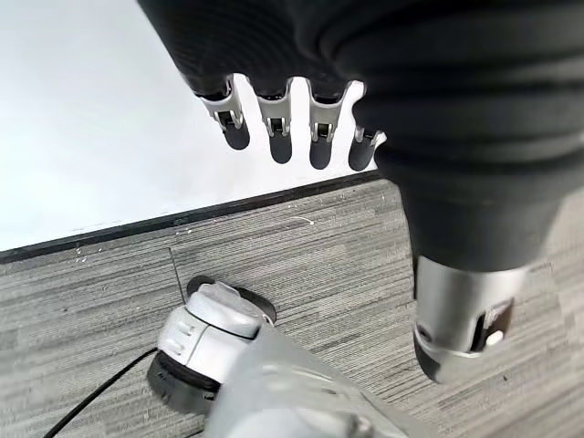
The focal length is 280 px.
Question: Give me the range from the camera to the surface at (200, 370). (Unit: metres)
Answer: Close to 0.227 m.

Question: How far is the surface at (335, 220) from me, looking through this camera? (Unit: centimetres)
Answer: 63.1 cm, roughly.

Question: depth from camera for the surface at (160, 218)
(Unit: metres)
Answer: Somewhere near 0.519 m.

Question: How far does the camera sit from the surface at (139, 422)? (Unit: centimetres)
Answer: Around 54.0 cm.

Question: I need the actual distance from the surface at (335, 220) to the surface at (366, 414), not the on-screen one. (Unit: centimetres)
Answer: Close to 52.3 cm.

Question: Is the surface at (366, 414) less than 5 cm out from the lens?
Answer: no

